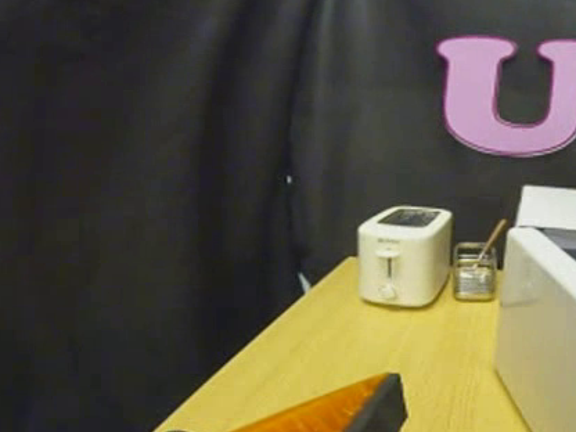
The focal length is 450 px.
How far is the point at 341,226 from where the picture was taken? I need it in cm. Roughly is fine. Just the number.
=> 95
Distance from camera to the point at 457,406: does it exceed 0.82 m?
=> no
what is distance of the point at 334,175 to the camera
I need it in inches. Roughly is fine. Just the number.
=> 36
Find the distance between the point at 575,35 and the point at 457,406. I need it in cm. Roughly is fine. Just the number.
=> 72
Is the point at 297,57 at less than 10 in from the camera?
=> no
